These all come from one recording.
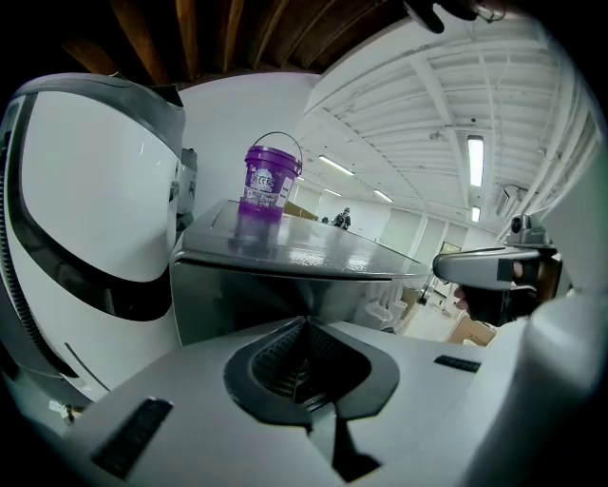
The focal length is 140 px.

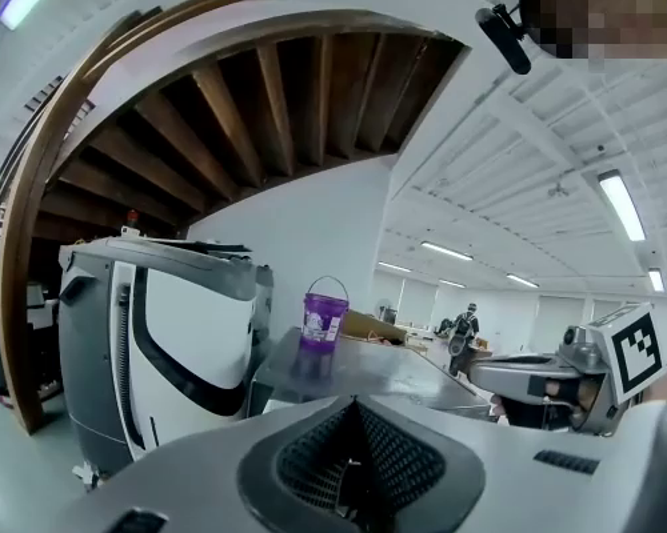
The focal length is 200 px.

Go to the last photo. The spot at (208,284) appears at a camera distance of 0.502 meters.
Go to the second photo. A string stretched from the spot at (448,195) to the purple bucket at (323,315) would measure 2.632 meters.
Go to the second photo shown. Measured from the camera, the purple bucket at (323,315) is 0.648 meters away.
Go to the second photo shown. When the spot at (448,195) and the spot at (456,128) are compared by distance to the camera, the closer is the spot at (456,128).
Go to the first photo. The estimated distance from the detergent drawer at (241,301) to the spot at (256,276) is 0.021 meters.
